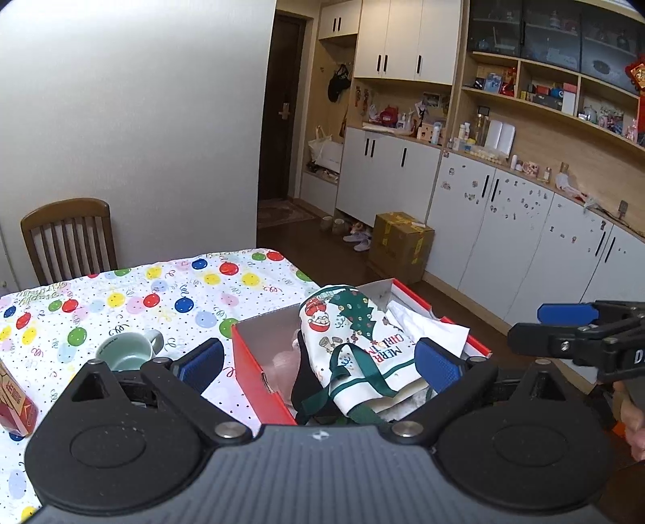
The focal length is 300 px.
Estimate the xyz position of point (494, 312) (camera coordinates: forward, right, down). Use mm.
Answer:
(1763, 1174, 297)

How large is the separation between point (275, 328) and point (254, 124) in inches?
46.42

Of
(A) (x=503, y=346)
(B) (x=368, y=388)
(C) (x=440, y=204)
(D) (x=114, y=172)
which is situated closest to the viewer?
(B) (x=368, y=388)

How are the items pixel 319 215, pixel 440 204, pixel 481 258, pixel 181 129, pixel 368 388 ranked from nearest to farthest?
pixel 368 388, pixel 181 129, pixel 481 258, pixel 440 204, pixel 319 215

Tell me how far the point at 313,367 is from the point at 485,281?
1.846 metres

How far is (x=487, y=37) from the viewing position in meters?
1.334

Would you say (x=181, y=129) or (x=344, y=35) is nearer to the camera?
(x=181, y=129)

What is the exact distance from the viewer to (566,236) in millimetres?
1271

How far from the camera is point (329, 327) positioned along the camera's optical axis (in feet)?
1.130

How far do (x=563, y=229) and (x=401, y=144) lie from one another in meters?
1.331

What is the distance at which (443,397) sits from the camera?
7.2 cm

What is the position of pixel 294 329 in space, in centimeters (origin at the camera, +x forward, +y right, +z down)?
(42.5, -3.5, 8.6)

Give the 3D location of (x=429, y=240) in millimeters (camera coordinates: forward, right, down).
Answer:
(2028, 777, -199)

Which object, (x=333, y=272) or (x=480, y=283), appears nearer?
(x=480, y=283)

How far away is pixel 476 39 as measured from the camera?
55.19 inches

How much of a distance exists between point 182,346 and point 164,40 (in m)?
1.182

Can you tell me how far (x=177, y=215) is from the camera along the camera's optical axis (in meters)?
1.262

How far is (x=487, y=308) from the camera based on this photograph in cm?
180.2

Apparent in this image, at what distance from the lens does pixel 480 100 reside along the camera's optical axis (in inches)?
67.70

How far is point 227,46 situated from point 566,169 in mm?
2028

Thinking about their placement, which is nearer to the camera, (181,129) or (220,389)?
(220,389)

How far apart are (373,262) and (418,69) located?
1514 mm

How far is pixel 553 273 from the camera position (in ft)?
4.513
